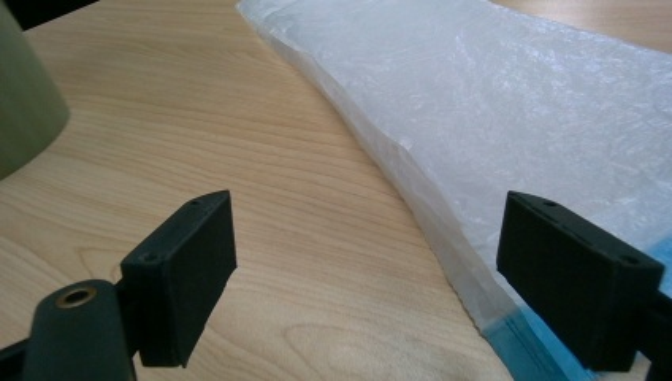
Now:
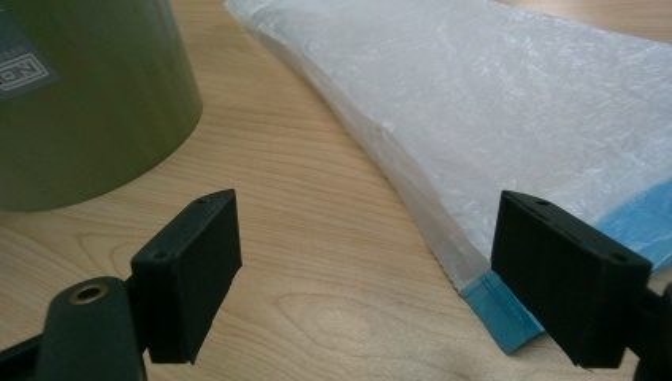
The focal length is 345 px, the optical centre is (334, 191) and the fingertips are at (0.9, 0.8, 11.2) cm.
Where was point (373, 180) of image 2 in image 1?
[388, 201]
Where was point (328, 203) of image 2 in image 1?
[340, 225]
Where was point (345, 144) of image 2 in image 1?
[359, 160]
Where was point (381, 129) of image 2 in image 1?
[397, 147]
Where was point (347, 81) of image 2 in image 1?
[362, 93]
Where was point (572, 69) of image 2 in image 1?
[600, 86]
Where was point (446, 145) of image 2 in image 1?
[465, 165]
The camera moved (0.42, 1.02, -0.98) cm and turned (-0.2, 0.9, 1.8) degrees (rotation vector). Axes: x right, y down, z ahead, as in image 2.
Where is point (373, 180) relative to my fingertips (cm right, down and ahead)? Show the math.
In image 1: (388, 201)
Lens distortion: small
Without the rotation = (388, 201) rotated by (0.2, -0.9, -1.8) degrees = (383, 198)
Parallax in y = 198 − 180 = 18 px
Pixels from centre = 198 − 191 = 7 px
Depth = (focal length × move down − pixels from centre × move ahead) / parallax = (345 × 1.02 − 7 × (-0.98)) / 18 = (351.9 − (-6.86)) / 18 = 358.76 / 18 = 19.9 cm
Right of the camera = (x − centre x) × depth / focal length = (373 − 334) × 19.9 / 345 = 2.2 cm
Down from the camera = (y − centre y) × depth / focal length = (180 − 191) × 19.9 / 345 = -0.6 cm
From the fingertips = (right, down, depth) − fingertips = (2.2, -0.6, 19.9) − (0.9, 0.8, 11.2) = (1.3, -1.4, 8.7) cm
Between the fingers? no
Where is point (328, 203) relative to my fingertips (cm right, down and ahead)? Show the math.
In image 1: (340, 225)
Lens distortion: small
Without the rotation = (340, 225) rotated by (0.2, -0.9, -1.8) degrees = (336, 224)
Parallax in y = 224 − 203 = 21 px
Pixels from centre = 224 − 191 = 33 px
Depth = (focal length × move down − pixels from centre × move ahead) / parallax = (345 × 1.02 − 33 × (-0.98)) / 21 = (351.9 − (-32.34)) / 21 = 384.24 / 21 = 18.3 cm
Right of the camera = (x − centre x) × depth / focal length = (328 − 334) × 18.3 / 345 = -0.3 cm
Down from the camera = (y − centre y) × depth / focal length = (203 − 191) × 18.3 / 345 = 0.6 cm
From the fingertips = (right, down, depth) − fingertips = (-0.3, 0.6, 18.3) − (0.9, 0.8, 11.2) = (-1.2, -0.2, 7.1) cm
Between the fingers? no
